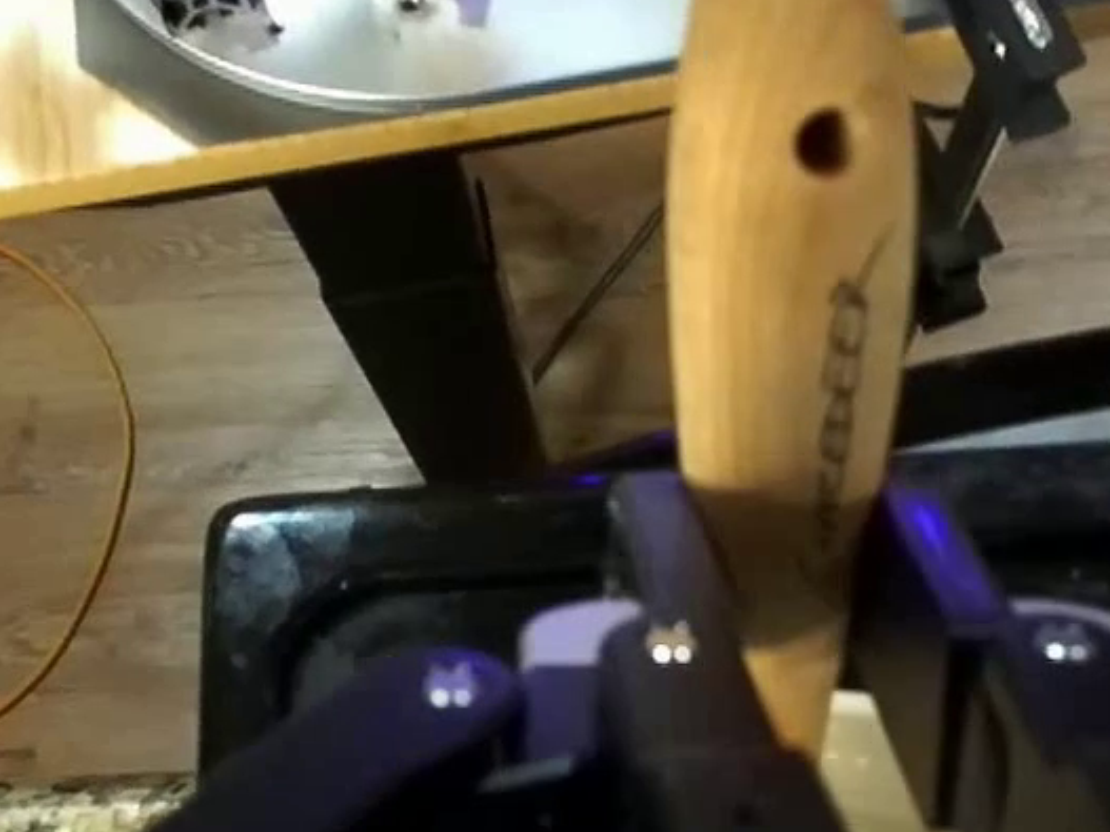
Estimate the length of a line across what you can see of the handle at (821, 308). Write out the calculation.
Real size ≈ 2.4 cm
Opposite edges: (669, 305), (911, 310)
Size in the image = √((911 − 669)² + (310 − 305)²) = 242 px
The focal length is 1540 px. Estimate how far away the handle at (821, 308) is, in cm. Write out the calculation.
Depth = focal length × real size / size in the image = 1540 × 2.4 / 242 = 15.3 cm
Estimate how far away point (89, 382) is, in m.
1.417
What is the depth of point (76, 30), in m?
0.463
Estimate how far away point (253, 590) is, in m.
0.381
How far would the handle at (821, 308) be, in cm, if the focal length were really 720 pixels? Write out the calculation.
Depth = focal length × real size / size in the image = 720 × 2.4 / 242 = 7.1 cm
